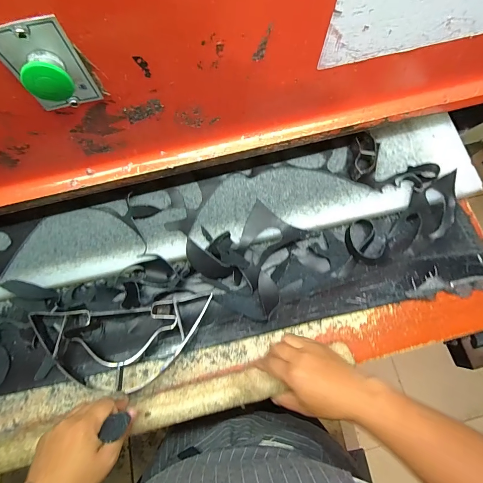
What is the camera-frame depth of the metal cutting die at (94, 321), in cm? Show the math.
Edges: (29, 320), (212, 299)
Actual size across the line of sight ≈ 27.2 cm
Apparent size = √((212 − 29)² + (320 − 299)²) = 184 px
Focal length ≈ 300 px
Distance = focal length × actual size ÷ apparent size = 300 × 27.2 ÷ 184 = 44.3 cm
